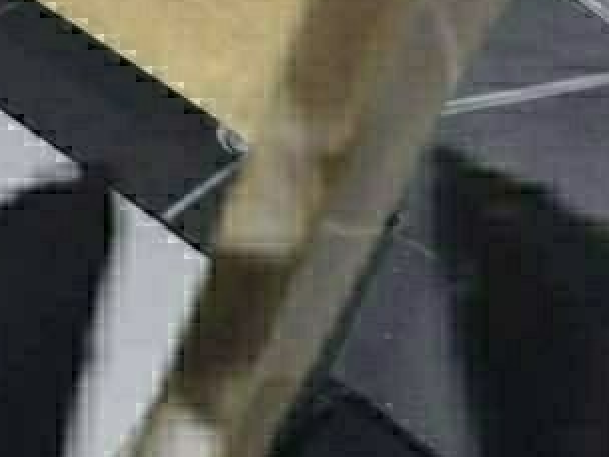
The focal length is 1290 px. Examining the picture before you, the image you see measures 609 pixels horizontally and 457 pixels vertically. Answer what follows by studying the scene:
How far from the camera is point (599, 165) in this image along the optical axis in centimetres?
95.4

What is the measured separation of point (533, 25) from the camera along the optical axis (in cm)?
92.5

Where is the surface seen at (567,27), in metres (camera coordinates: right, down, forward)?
(0.187, -0.143, 0.911)

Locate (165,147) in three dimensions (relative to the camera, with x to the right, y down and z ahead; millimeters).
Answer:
(-111, -64, 1033)

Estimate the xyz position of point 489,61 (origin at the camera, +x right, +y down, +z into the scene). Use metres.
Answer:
(0.139, -0.125, 0.966)

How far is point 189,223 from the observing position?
986mm

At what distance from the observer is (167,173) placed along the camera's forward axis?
1.014 m

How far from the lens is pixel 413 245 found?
3.434ft

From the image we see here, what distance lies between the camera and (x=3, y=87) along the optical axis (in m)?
1.026

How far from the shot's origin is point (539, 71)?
3.103 ft

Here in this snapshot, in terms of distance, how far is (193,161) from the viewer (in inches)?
40.68

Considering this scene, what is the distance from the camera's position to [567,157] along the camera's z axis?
96.4cm
